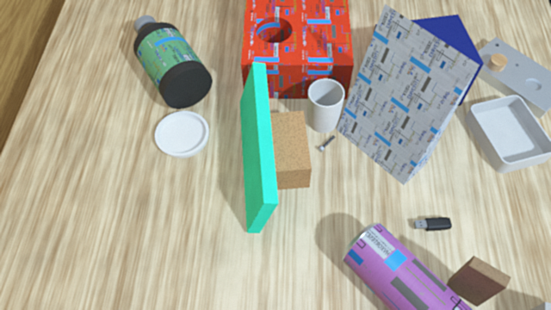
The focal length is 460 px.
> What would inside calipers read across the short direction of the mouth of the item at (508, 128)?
2.5 in
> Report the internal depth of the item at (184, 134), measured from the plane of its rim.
0.3 in
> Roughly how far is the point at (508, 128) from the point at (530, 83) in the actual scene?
2.9 in
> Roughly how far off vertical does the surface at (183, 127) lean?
90 degrees
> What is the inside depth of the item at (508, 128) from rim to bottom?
0.8 in
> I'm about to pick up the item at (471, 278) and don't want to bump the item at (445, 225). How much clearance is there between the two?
2.0 in
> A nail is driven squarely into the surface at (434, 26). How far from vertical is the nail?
0 degrees
